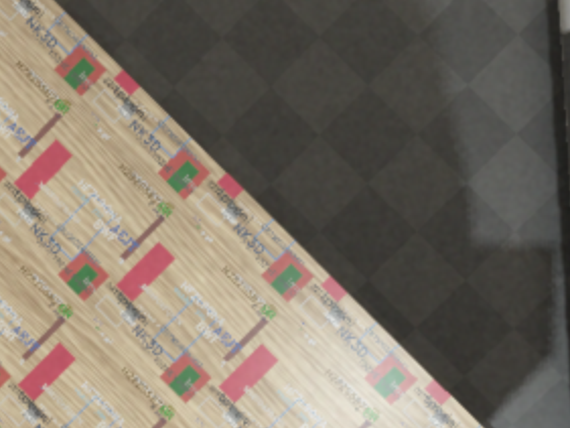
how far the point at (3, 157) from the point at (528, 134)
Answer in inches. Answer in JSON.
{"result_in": 31.7}
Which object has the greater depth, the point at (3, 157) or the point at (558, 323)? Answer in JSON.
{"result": "point at (3, 157)"}
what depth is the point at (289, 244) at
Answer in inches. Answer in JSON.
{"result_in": 35.0}
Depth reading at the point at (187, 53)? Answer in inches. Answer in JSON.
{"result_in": 7.2}
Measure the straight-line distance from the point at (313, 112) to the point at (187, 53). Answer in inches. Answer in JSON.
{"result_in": 1.3}
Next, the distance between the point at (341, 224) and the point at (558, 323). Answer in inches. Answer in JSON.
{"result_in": 2.2}
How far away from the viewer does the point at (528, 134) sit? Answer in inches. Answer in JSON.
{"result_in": 7.2}
